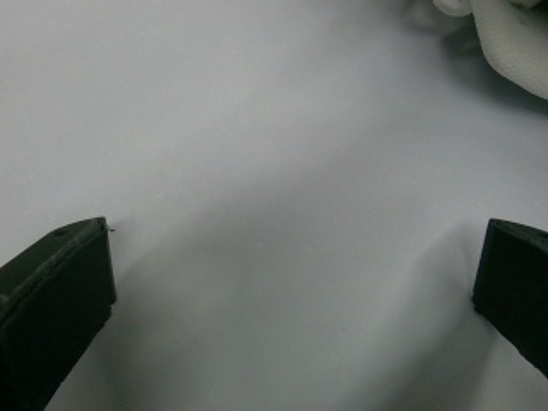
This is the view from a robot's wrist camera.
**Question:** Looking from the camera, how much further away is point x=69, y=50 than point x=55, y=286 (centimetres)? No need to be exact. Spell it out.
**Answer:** Seven centimetres.

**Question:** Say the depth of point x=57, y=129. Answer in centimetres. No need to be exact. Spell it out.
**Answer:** Twelve centimetres.

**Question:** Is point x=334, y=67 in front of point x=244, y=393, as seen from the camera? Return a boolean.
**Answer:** False

